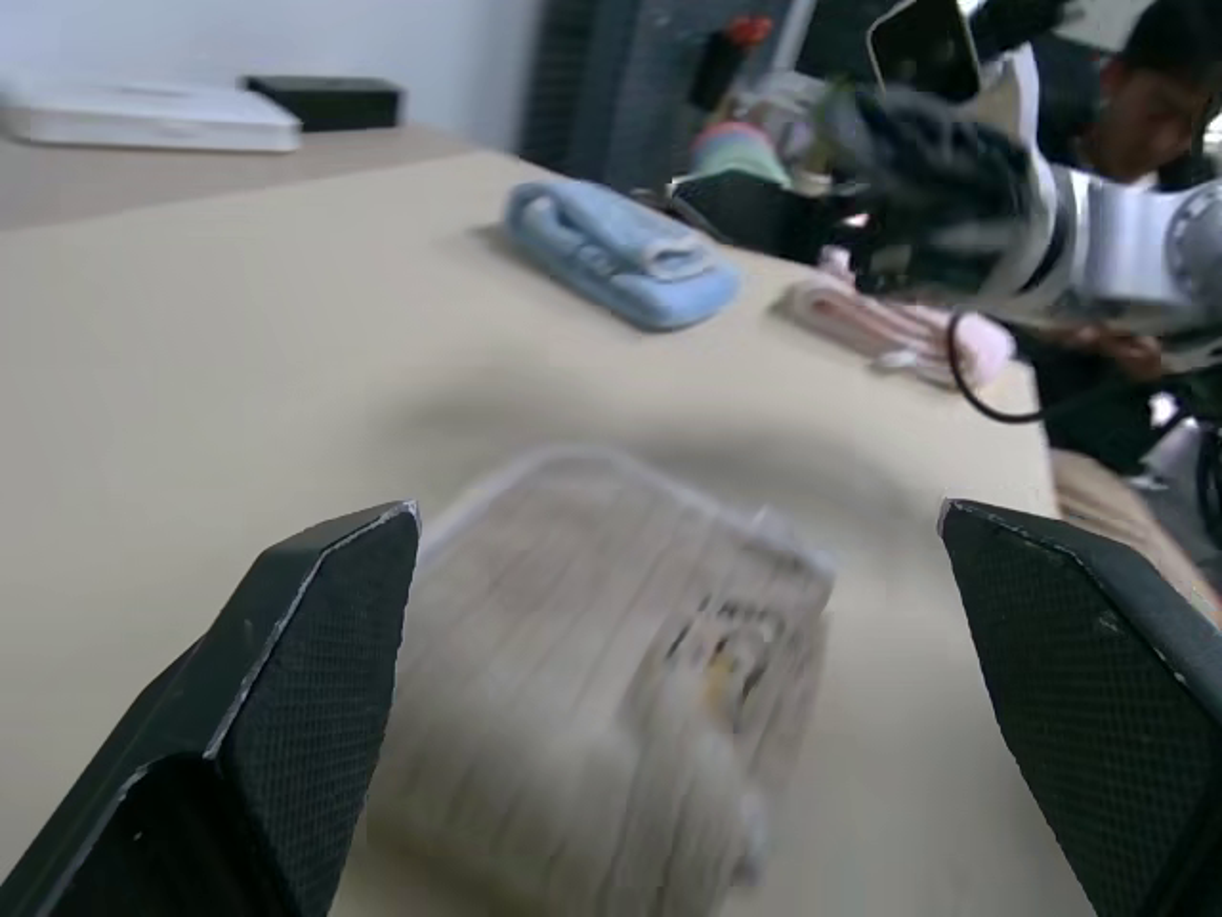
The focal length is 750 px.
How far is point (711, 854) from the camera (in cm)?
16.6
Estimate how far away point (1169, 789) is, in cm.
6.2
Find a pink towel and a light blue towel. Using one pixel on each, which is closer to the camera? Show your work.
Pink towel: pixel (902, 335), depth ≈ 58.4 cm
Light blue towel: pixel (638, 262), depth ≈ 52.4 cm
Comparison: 52.4 < 58.4
Closer: light blue towel
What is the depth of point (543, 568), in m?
0.231
